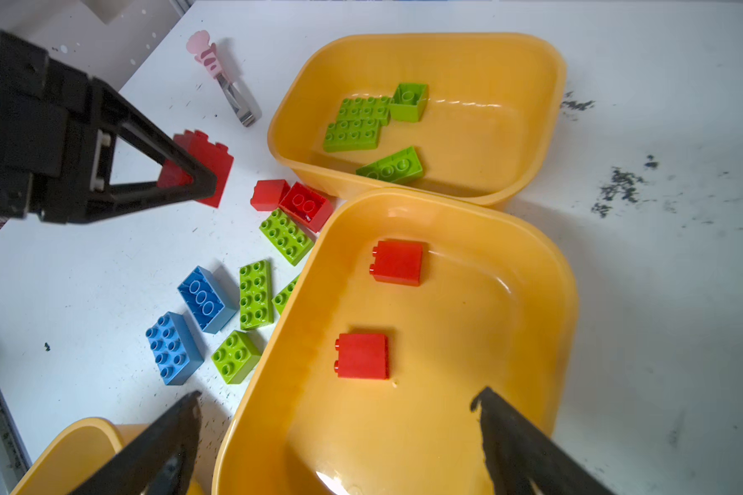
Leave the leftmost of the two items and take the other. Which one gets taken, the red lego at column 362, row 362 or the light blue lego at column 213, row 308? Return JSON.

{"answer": "the red lego"}

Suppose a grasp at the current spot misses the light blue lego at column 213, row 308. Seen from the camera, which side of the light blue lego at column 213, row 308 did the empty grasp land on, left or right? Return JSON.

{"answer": "right"}

